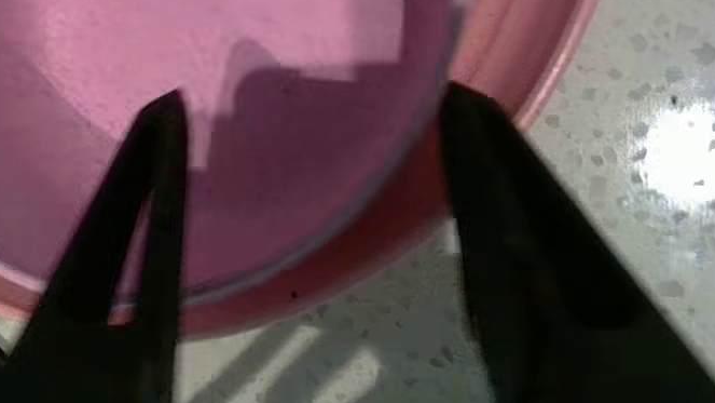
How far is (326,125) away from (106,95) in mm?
58

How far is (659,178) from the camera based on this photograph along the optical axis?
15.2 cm

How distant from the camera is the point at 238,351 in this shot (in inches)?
6.68

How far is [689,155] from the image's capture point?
0.15 m

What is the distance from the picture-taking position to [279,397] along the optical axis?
0.552 feet

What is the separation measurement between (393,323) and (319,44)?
6.5 cm

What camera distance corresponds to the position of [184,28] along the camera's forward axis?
0.546 feet

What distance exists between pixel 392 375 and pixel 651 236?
0.202 feet

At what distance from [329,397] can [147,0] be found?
10.5 centimetres

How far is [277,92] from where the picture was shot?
0.16 m

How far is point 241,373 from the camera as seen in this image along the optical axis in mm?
169

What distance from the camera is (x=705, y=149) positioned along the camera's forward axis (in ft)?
0.49

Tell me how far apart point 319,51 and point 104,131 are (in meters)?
0.06

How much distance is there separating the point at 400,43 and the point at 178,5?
0.184ft

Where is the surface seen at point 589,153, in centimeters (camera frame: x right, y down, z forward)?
(4.7, -1.0, 15.5)

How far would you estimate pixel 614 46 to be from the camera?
0.15m

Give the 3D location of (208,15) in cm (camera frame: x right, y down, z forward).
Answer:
(-3.6, -4.5, 16.6)

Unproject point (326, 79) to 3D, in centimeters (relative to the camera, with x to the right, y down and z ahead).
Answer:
(-0.8, -2.8, 16.0)
